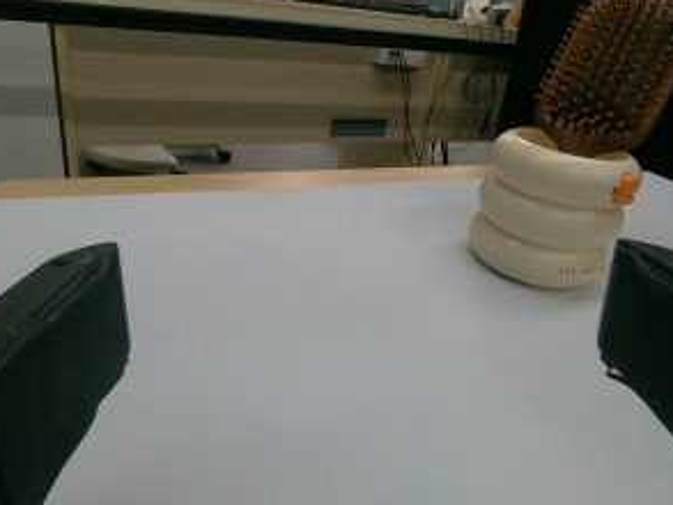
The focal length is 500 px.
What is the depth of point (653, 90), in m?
0.339
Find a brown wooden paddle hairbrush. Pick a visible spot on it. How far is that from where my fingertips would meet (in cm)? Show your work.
Where the fingertips would meet: pixel (356, 258), depth ≈ 11.2 cm
Brown wooden paddle hairbrush: pixel (625, 49), depth ≈ 34.7 cm
Forward = object depth − fingertip depth = 34.7 − 11.2 = 23.5 cm
Right of the fingertips ≈ 21.2 cm
Down from the fingertips ≈ -13.3 cm
Straight-line distance = √(forward² + right² + down²) = √(23.5² + 21.2² + (-13.3)²) = 34.3 cm
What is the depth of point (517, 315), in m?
0.326
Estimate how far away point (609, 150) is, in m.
0.353
